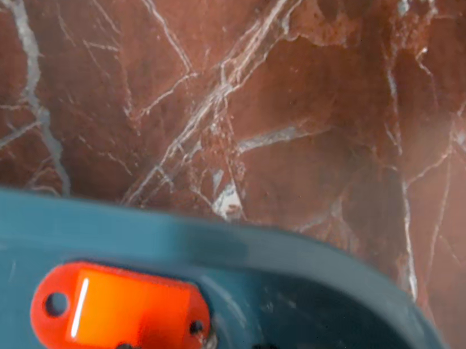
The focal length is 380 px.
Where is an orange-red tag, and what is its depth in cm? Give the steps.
Pixel: (99, 307)
Opposite edges: (32, 302), (210, 326)
Span in the image = sqrt((210 - 32)^2 + (326 - 302)^2) = 180 px
True span: about 5.0 cm
Distance from the camera = focal length * true span / span in the image = 380 * 5.0 / 180 = 10.6 cm
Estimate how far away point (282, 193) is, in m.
0.130
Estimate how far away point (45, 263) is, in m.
0.102
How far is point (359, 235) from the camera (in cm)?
13.9
